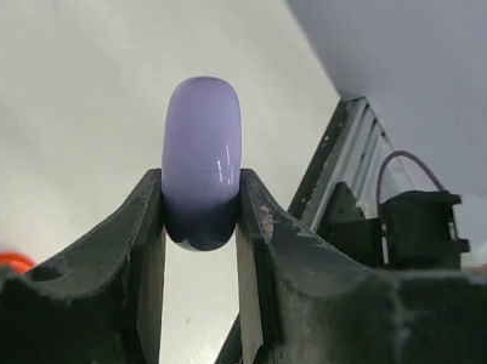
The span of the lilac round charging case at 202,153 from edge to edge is 2 cm.
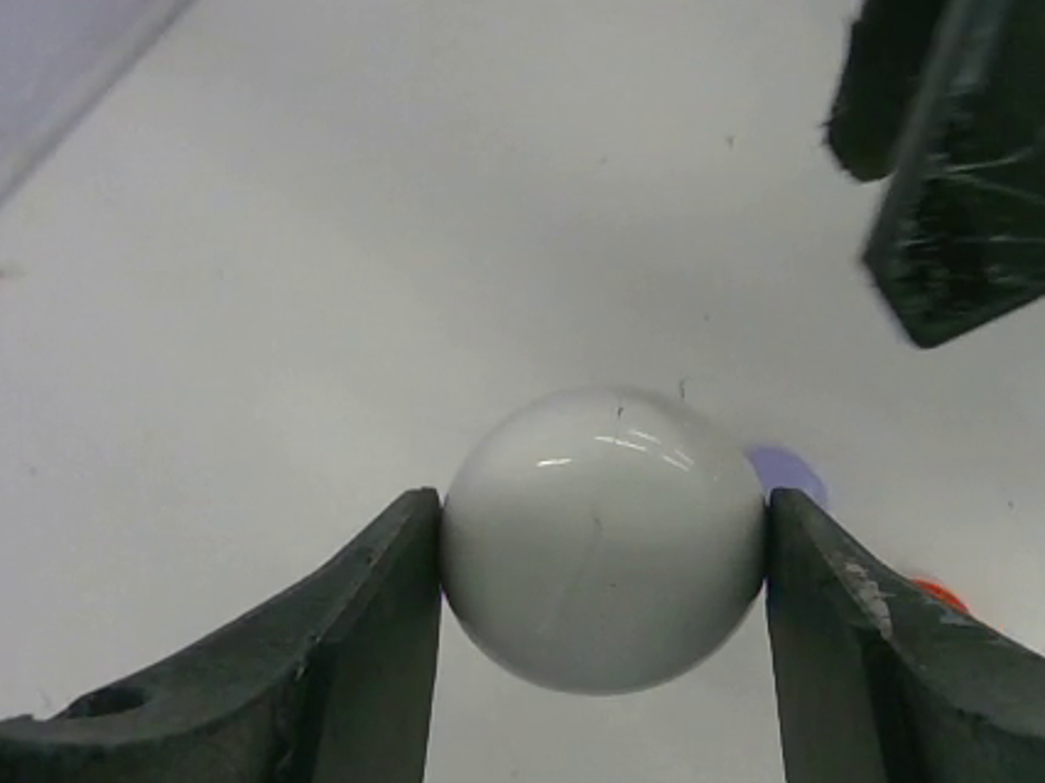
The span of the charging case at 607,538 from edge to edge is 5 cm.
